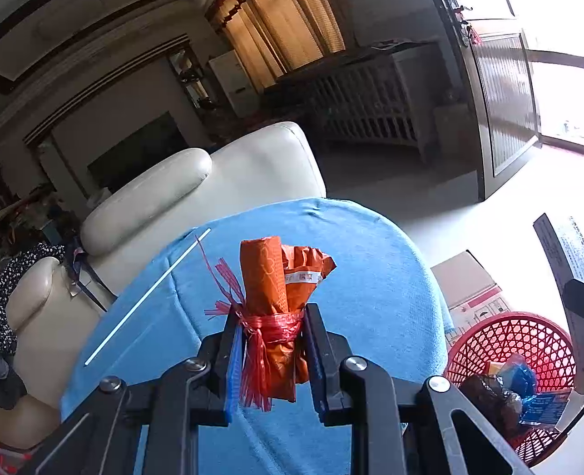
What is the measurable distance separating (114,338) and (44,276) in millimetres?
455

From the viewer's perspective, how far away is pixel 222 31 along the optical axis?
3.672 m

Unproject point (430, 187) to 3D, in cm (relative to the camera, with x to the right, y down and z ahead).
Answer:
(88.7, -31.7, 161.2)

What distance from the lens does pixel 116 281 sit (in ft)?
2.643

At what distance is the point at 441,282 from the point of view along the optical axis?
56.6 cm

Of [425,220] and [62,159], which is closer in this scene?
[425,220]

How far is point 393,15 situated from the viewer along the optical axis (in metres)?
1.695

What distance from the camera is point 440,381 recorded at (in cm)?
6.6

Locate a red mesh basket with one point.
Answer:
(517,337)

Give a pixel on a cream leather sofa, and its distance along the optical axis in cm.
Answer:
(198, 192), 87.0 cm

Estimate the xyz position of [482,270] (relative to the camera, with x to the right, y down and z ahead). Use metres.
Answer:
(0.447, 0.074, 0.537)

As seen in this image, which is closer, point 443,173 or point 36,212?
point 443,173

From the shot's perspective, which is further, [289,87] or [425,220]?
[289,87]

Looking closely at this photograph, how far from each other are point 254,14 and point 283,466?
13.634ft

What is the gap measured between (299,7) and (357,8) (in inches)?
27.70

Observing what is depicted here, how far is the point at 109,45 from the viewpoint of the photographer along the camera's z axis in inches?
109.79

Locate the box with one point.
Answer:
(573, 273)

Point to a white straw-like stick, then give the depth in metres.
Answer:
(119, 325), 0.619 metres

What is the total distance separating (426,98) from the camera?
64.40 inches

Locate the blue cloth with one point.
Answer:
[362, 273]

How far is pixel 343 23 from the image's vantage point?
2119 mm

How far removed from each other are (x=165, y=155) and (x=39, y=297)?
394.1 cm
